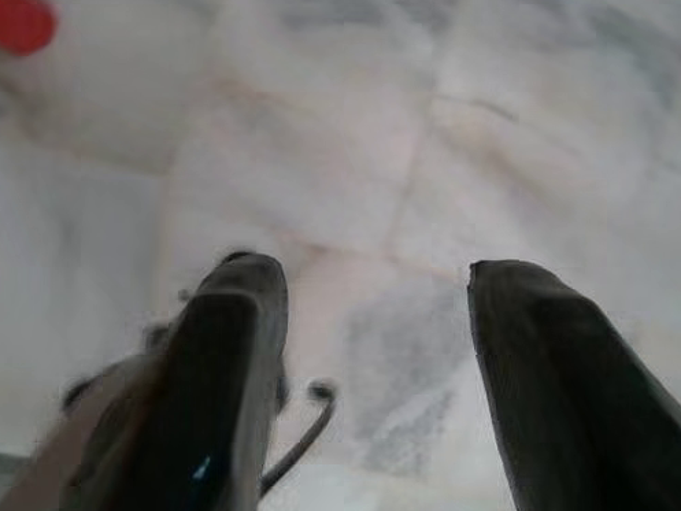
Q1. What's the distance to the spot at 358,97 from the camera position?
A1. 67.0 centimeters

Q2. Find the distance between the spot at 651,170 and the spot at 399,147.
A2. 32.6 centimeters

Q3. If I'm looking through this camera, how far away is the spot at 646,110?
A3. 69.2 centimeters

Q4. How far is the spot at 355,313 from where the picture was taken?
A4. 68.4 centimeters

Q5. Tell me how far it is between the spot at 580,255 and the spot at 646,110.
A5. 20.2 centimeters

